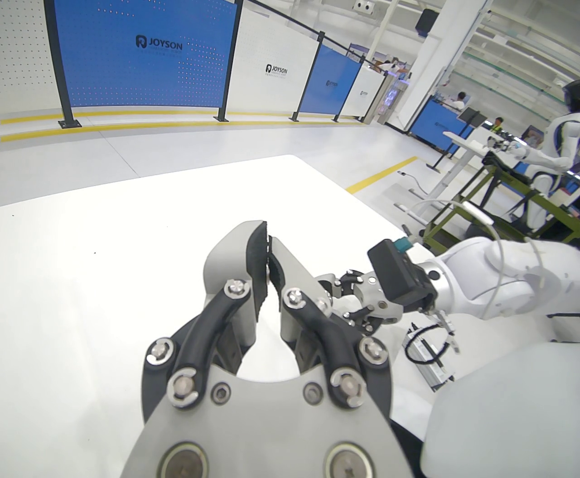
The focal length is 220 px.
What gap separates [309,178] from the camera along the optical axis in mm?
722

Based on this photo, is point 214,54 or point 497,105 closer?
point 214,54

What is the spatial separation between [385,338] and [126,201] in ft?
1.821

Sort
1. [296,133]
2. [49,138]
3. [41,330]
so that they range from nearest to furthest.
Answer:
[41,330] < [49,138] < [296,133]

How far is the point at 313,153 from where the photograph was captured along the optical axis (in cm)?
263.5

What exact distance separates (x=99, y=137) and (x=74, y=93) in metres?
0.376

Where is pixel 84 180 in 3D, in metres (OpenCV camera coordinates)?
(-1.127, -0.362, 1.229)

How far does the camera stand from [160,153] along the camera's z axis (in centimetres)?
164.1

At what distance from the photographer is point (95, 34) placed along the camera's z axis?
131.5cm

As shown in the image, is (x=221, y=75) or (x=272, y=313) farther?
(x=221, y=75)

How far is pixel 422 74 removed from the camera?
438.6 centimetres

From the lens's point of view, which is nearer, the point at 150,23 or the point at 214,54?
the point at 150,23

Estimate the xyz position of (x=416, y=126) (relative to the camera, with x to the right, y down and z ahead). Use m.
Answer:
(3.382, -2.756, 4.977)

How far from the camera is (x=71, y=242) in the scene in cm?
32.1

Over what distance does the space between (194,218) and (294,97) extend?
3496mm

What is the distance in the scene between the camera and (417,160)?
3.943 m

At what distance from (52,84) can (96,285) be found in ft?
6.635

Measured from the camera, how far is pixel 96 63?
1.434 m

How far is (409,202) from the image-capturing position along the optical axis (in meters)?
2.551

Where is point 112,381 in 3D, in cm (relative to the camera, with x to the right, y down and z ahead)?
(-17.8, 15.4, 22.5)

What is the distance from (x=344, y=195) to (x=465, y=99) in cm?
653.2

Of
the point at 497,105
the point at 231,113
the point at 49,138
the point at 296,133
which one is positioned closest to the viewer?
the point at 49,138

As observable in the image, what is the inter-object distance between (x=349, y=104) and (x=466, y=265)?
498.2cm
